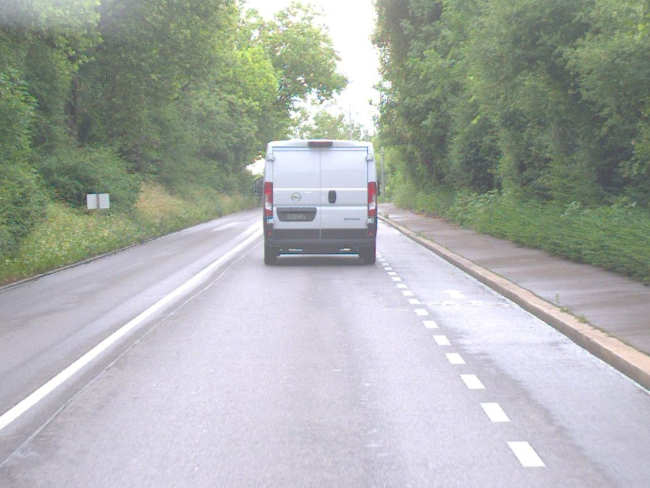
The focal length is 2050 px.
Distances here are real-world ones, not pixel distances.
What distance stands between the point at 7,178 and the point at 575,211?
1029 cm

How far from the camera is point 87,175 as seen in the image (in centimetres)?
5878

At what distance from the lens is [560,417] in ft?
42.4

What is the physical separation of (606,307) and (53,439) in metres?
10.0

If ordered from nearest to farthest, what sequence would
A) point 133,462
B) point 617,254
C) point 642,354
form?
point 133,462
point 642,354
point 617,254

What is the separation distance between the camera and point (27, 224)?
35045 mm

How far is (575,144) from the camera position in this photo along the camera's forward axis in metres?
39.2

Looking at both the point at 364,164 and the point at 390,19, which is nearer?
the point at 364,164

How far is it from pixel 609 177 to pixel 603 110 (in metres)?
1.39

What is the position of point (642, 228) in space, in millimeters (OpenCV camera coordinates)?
(4111, -203, 26399)

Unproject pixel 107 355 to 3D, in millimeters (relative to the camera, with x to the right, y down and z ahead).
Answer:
(-1874, 956, 17682)

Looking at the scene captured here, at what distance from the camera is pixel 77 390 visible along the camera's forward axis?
48.0ft

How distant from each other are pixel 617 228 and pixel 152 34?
48837 millimetres

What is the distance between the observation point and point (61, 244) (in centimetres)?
3993

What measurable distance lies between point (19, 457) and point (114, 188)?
148 ft

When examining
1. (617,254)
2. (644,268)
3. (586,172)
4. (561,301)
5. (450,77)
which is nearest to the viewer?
(561,301)

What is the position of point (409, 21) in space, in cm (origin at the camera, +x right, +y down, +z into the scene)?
(293, -764, 7052)

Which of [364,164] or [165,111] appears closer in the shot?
[364,164]

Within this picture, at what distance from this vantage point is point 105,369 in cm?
1626

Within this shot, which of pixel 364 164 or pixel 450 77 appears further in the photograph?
pixel 450 77

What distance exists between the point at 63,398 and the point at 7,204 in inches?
793

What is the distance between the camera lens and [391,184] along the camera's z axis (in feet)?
116

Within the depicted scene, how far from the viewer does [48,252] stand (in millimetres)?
37341
